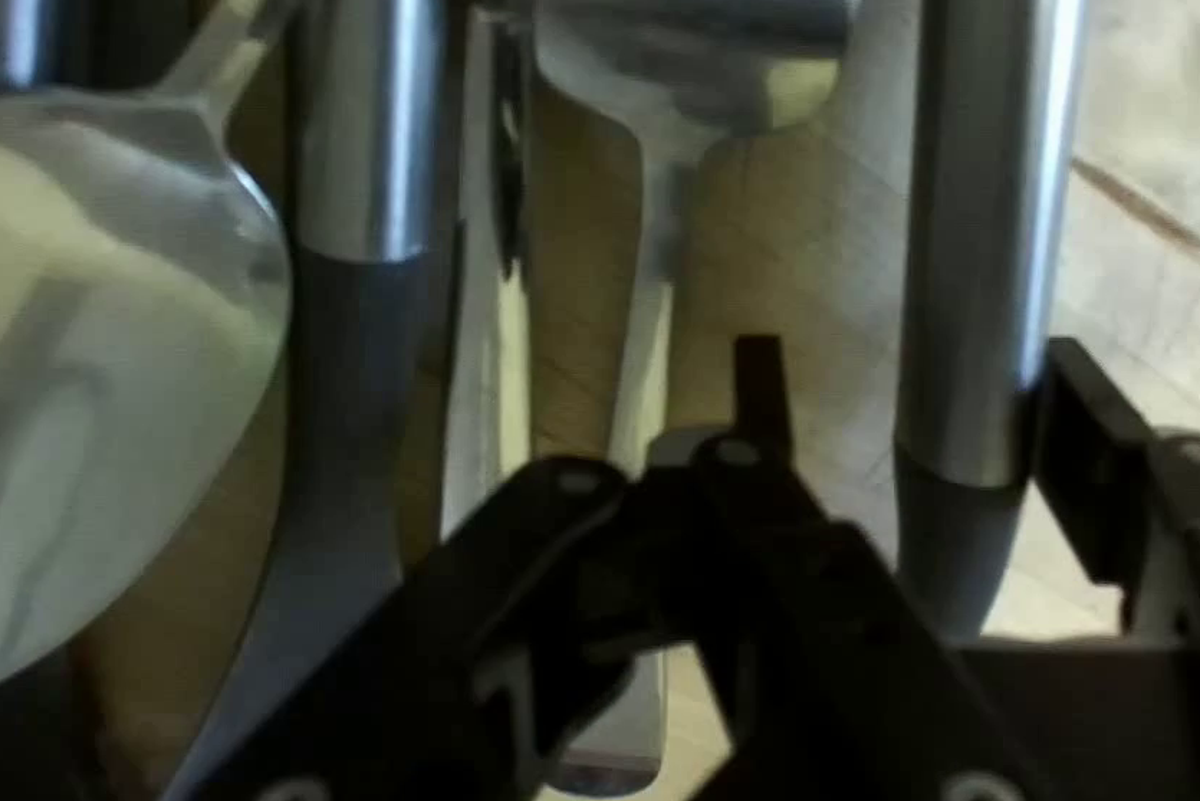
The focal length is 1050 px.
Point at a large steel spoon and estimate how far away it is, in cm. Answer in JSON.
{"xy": [30, 374], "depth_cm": 11.1}
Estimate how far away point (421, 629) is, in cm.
9.5
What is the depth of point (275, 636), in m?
0.167
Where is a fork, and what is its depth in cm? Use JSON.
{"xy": [704, 42], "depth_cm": 13.6}
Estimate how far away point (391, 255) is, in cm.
13.6
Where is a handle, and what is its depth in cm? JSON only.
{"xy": [990, 145], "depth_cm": 14.0}
